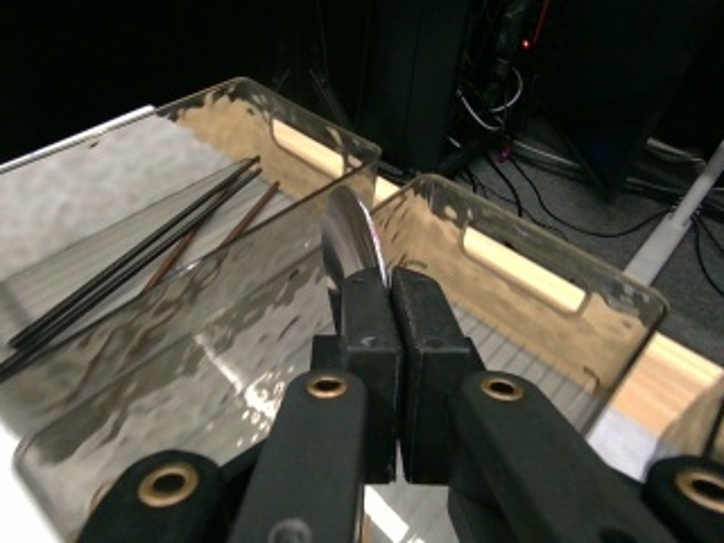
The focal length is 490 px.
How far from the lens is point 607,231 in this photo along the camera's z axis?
1.429m

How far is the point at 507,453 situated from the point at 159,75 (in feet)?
3.757

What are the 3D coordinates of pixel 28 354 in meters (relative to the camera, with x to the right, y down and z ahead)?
(-0.202, 0.050, 0.286)

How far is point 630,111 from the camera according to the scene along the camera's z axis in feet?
4.179

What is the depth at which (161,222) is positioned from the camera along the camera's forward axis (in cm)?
37.2

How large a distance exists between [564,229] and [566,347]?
4.016 feet

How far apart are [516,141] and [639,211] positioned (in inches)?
16.76

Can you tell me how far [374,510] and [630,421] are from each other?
0.509 ft

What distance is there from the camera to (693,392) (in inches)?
12.62

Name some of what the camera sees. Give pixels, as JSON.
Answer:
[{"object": "thin silver spoon", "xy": [351, 231]}]

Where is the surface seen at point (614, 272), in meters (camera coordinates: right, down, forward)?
(0.131, 0.001, 0.262)

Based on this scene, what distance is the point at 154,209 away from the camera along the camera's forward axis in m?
0.383

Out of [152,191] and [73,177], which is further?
[152,191]

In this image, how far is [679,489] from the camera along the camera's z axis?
5.6cm

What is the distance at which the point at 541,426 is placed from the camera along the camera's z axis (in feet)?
0.203

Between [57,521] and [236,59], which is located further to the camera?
[236,59]

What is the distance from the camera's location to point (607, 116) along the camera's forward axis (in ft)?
4.447

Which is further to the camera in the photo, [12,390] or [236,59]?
[236,59]
